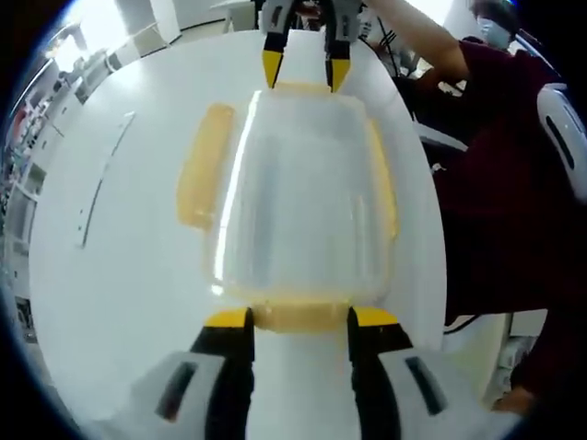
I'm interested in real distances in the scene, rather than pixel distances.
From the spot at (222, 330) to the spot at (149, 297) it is 178 mm.
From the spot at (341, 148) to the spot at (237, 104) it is 183 mm.
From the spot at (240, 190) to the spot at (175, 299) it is 151 mm.
